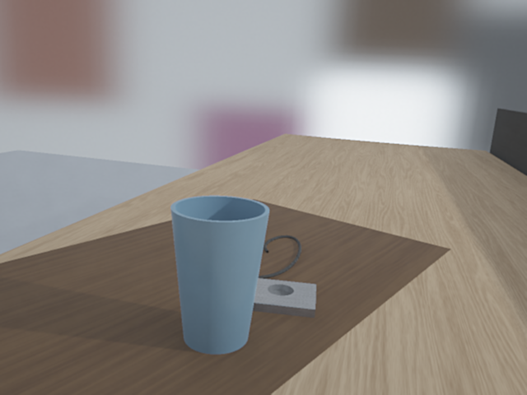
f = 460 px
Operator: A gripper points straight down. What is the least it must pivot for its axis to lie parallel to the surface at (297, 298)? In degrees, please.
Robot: 90
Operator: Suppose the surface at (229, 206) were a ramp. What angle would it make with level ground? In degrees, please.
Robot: 84
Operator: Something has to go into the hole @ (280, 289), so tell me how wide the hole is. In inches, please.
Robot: 1.0
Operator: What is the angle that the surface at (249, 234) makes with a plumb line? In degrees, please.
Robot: 6
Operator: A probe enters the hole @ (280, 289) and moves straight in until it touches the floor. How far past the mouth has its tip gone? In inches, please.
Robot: 0.3
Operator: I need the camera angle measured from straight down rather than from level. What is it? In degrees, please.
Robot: 76
